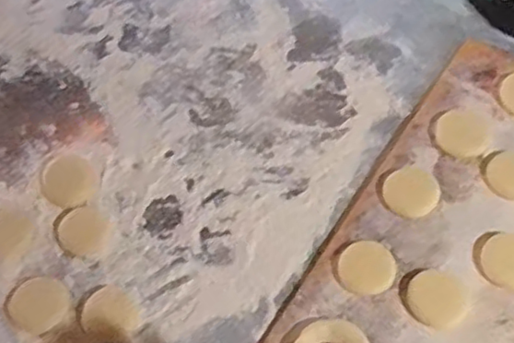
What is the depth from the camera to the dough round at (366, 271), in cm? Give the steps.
Edges: (334, 267), (398, 267)
Physical size across the line of sight: about 5.6 cm
Apparent size = 398 - 334 = 64 px
Focal length: about 640 px
Depth = focal length * physical size / apparent size = 640 * 5.6 / 64 = 56.0 cm
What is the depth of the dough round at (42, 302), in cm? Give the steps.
Edges: (4, 305), (71, 305)
Physical size across the line of sight: about 5.9 cm
Apparent size = 71 - 4 = 67 px
Depth = focal length * physical size / apparent size = 640 * 5.9 / 67 = 56.4 cm
